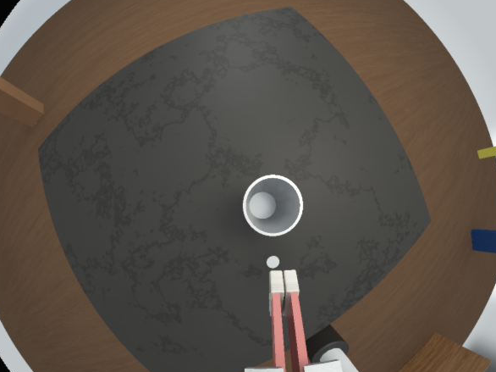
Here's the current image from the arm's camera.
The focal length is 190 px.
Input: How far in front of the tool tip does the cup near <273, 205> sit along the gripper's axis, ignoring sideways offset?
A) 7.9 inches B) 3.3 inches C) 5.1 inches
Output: A)
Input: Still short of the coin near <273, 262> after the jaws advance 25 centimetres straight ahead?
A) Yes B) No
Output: B)
